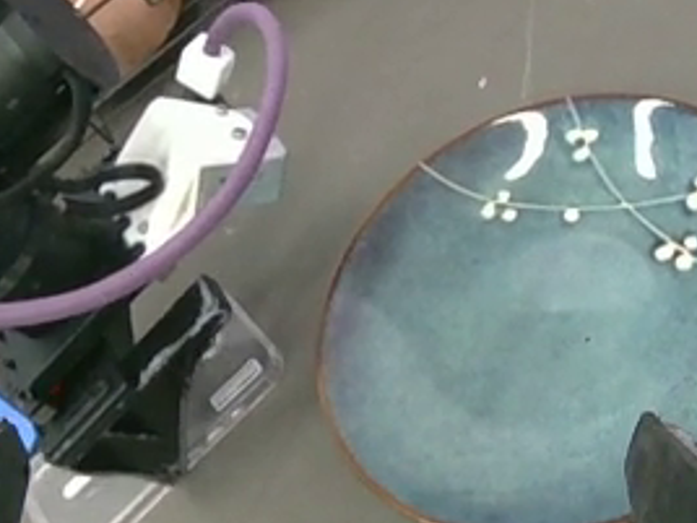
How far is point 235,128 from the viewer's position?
16.37 inches

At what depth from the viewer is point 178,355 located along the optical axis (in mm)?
424

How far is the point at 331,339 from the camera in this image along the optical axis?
18.40 inches

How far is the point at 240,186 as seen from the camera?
0.386 metres

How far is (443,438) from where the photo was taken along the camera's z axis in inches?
16.80

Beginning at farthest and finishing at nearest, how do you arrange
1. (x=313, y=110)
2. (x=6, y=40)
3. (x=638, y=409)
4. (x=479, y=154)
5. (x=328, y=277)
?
(x=313, y=110) → (x=328, y=277) → (x=479, y=154) → (x=638, y=409) → (x=6, y=40)

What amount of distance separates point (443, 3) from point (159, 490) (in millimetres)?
316

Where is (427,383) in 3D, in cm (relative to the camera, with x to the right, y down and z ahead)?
(3.5, 5.4, 44.8)

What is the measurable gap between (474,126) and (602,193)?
96 mm

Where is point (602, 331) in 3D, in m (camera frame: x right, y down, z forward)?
(0.106, 0.029, 0.424)

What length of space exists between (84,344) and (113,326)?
0.070 feet

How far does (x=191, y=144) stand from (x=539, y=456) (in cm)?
18.6

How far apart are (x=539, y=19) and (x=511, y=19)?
0.056ft

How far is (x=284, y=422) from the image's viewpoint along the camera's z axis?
48.5 centimetres

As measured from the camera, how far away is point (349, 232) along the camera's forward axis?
53.3 centimetres

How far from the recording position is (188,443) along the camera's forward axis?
0.505 meters

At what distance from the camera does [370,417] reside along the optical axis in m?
0.440

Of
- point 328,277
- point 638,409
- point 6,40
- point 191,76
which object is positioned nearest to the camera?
point 6,40

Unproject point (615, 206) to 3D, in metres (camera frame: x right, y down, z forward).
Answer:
(0.118, -0.024, 0.453)

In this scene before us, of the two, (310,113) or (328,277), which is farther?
(310,113)

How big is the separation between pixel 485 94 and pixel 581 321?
161 millimetres

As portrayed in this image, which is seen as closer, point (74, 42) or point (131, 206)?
point (74, 42)

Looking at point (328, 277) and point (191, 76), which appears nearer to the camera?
point (191, 76)
